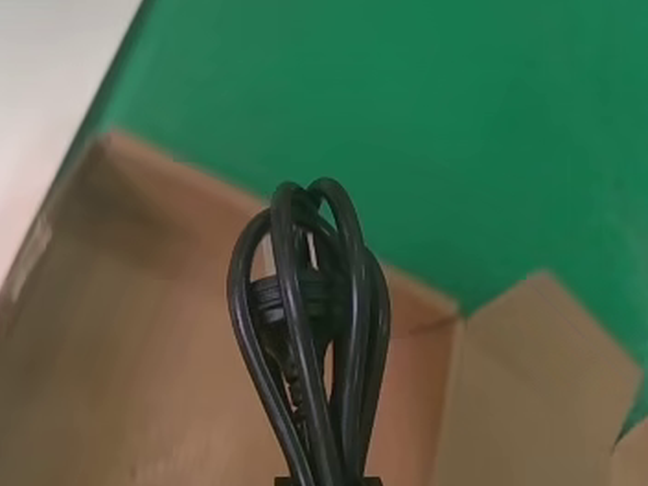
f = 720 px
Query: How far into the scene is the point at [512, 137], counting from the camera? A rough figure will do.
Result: 48cm
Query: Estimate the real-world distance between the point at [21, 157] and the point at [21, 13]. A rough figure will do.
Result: 7cm
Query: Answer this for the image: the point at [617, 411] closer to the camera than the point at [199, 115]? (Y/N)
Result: N
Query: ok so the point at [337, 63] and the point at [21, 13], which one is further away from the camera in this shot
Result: the point at [337, 63]
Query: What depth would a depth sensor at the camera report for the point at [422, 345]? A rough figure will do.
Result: 35cm
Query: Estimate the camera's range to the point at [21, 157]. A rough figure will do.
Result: 31cm
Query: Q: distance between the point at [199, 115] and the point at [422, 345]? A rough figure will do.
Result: 16cm
